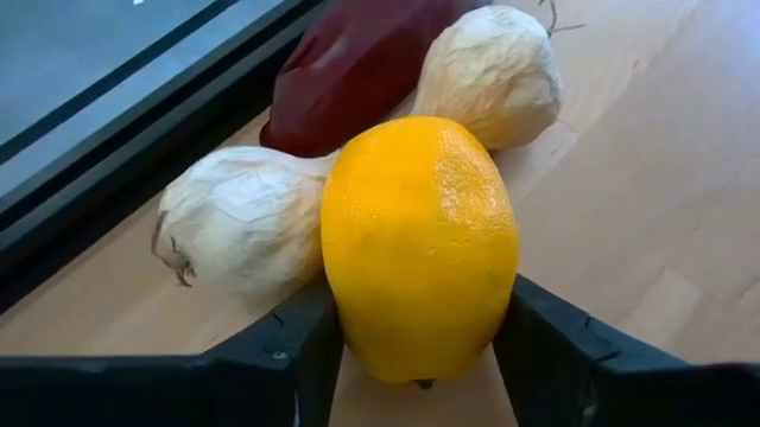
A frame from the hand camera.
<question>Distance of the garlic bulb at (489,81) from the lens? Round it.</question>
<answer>~4 inches</answer>
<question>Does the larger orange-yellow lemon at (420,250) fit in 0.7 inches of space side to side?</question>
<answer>No</answer>
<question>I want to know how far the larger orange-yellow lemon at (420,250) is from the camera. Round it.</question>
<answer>~3 inches</answer>
